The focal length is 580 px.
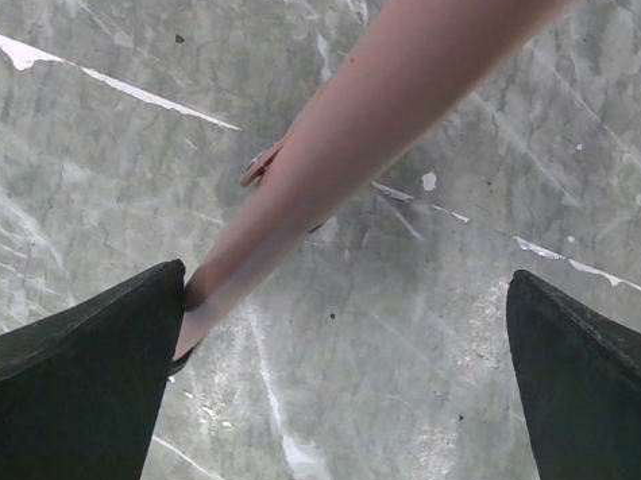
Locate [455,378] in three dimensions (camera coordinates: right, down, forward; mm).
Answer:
(55, 56, 234)

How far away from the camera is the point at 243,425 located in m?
0.240

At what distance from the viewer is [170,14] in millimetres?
221

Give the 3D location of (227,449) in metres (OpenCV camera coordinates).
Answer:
(-0.037, 0.084, 0.242)

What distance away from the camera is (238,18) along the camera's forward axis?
22.0 cm

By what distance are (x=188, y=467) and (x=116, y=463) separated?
13.7cm

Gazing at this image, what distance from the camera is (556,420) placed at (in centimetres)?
10.9

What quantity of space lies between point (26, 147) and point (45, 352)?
16.3 centimetres

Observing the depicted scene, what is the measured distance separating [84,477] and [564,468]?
0.085m

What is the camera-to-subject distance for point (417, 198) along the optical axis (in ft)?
0.739

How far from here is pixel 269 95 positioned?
0.223m

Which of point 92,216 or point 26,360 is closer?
point 26,360

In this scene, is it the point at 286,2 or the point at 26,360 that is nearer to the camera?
the point at 26,360

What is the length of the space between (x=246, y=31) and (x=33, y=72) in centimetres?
8.2

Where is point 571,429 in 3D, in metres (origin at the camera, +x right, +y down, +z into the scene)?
(0.045, 0.034, 0.101)

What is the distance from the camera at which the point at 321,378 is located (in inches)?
9.30

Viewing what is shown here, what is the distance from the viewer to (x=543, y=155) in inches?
8.69

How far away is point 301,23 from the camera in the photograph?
0.219 meters

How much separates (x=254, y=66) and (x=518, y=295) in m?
0.136

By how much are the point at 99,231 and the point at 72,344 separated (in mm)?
143

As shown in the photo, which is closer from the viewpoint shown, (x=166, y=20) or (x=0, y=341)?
(x=0, y=341)
